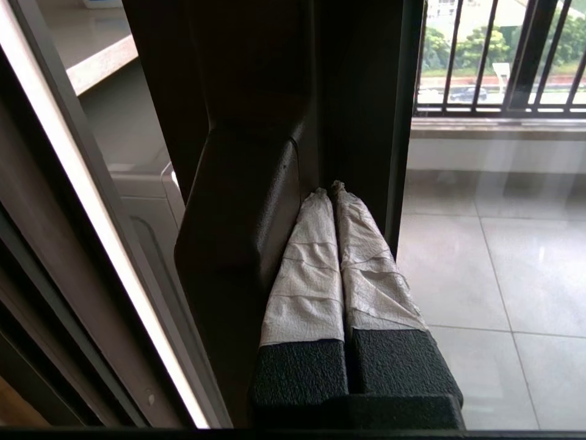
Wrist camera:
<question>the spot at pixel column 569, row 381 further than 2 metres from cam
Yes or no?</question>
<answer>No.</answer>
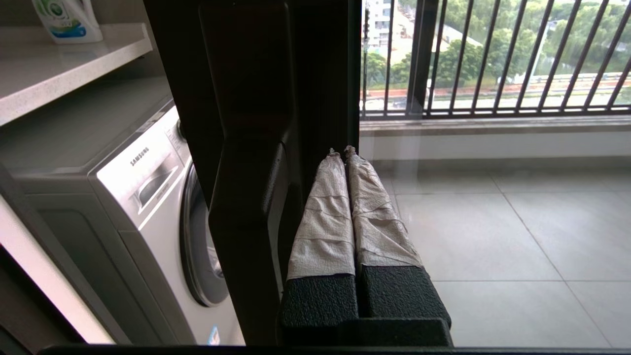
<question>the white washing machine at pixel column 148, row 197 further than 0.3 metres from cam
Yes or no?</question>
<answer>Yes.</answer>
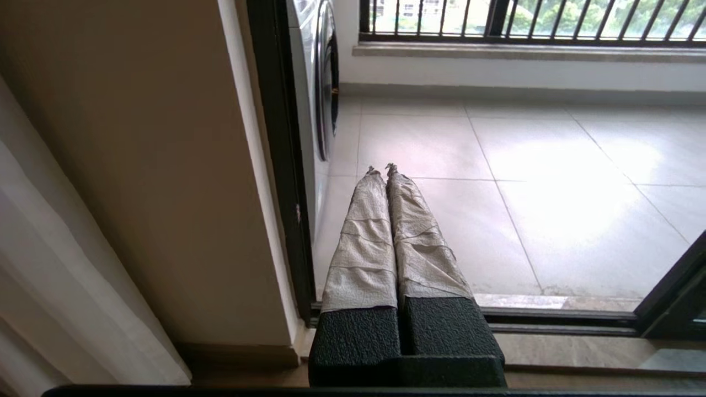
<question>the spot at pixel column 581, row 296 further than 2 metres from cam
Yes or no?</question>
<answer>No.</answer>
